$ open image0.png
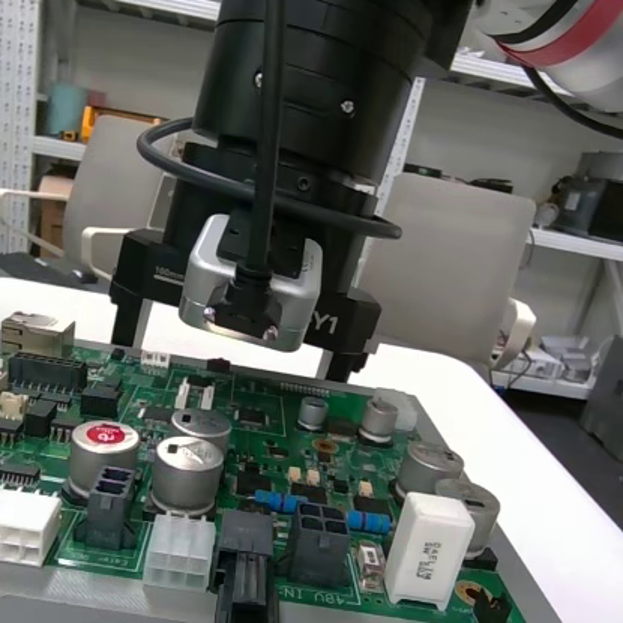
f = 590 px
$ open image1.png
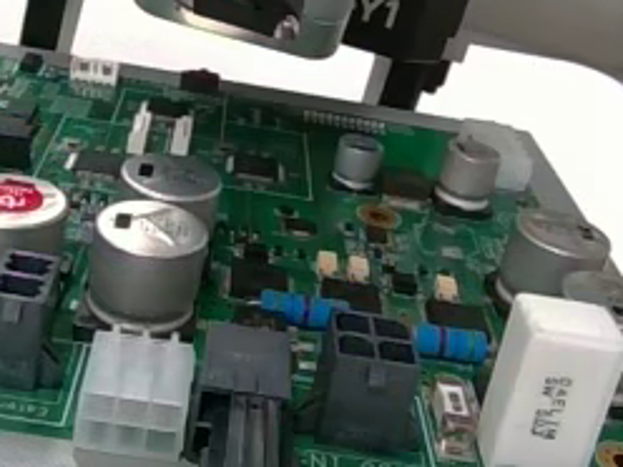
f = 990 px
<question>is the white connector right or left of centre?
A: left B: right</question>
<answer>A</answer>
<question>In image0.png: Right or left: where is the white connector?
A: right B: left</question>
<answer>B</answer>
